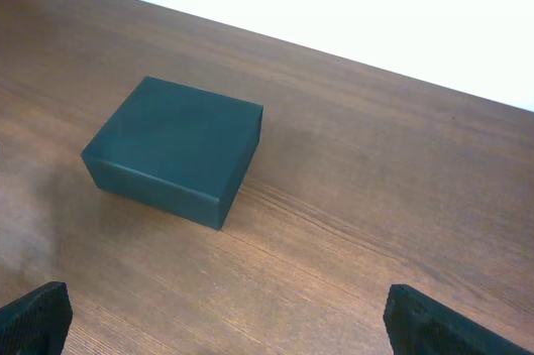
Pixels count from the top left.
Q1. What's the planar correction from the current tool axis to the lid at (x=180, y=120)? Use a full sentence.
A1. It's 72 millimetres to the left and 48 millimetres down in the gripper's frame.

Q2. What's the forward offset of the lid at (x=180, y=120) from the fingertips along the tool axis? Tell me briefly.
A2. 400 millimetres.

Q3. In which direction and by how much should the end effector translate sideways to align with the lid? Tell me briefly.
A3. That's 72 millimetres to the left.

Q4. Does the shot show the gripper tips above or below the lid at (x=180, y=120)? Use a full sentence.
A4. The gripper tips appear below the lid at (x=180, y=120) in the shot.

